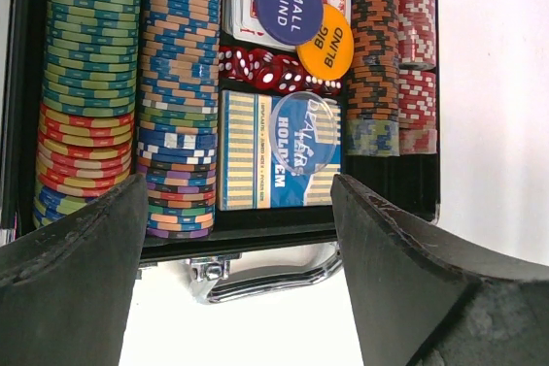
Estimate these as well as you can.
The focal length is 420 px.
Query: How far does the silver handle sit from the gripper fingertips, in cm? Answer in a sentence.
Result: Measured from the fingertips, the silver handle is 13.8 centimetres away.
